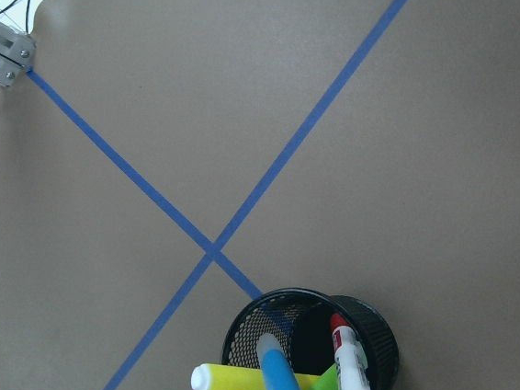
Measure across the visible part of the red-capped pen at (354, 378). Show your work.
Actual size ≈ 1.3 cm
Edge pixels: (338, 383), (366, 376)
Size in pixels = √((366 - 338)² + (383 - 376)²) = 29 px
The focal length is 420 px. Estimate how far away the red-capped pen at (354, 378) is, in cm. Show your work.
Distance = focal length · actual size / size in pixels = 420 · 1.3 / 29 = 18.8 cm
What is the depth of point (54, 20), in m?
0.527
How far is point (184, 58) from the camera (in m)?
0.426
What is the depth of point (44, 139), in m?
0.495
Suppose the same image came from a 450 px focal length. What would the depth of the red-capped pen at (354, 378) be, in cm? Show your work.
Distance = focal length · actual size / size in pixels = 450 · 1.3 / 29 = 20.2 cm
